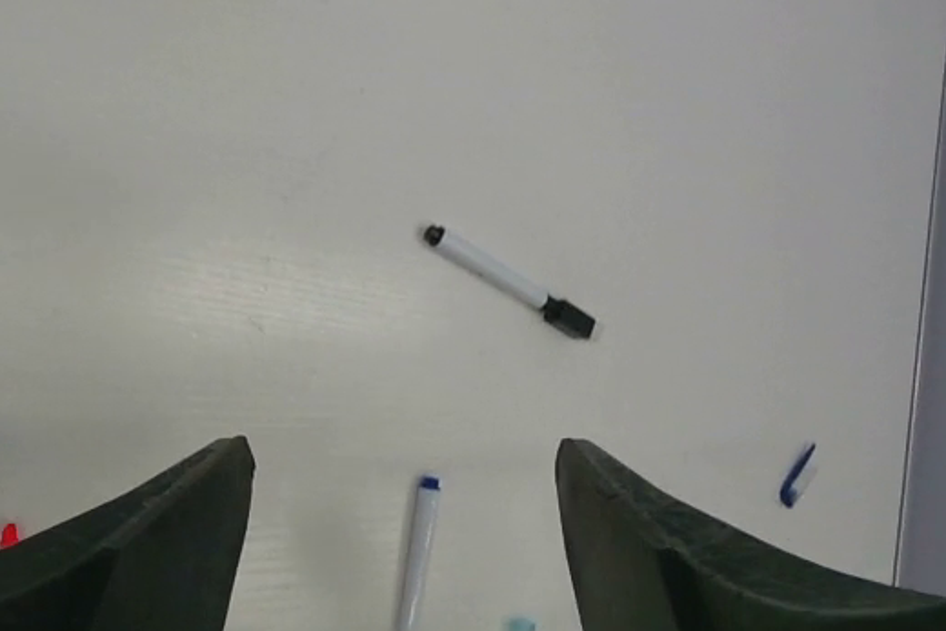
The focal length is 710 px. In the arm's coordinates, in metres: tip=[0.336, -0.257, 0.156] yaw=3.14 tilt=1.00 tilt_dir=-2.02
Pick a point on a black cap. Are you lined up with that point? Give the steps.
Black cap: pixel (561, 313)
Where the gripper would land, going straight down: (203, 408)
Offset right in the image: about 0.173 m
Offset up in the image: about 0.039 m
Image right, in the arm's axes = (cos(yaw), sin(yaw)) = (cos(3.14), sin(3.14)) = (-1.000, 0.002)
Image up, in the arm's axes = (-sin(yaw), cos(yaw)) = (-0.002, -1.000)
Move = offset right * image right + offset up * image up = 0.173 * (-1.000, 0.002) + 0.039 * (-0.002, -1.000) = (-0.173, -0.039) m
Target = tip + move = (0.336, -0.257) + (-0.173, -0.039) = (0.163, -0.296) m
Length of the move = sqrt((-0.173)^2 + (-0.039)^2) = 0.177 m
Lined up (within 0.02 m)? 0.177 >= 0.02, so no
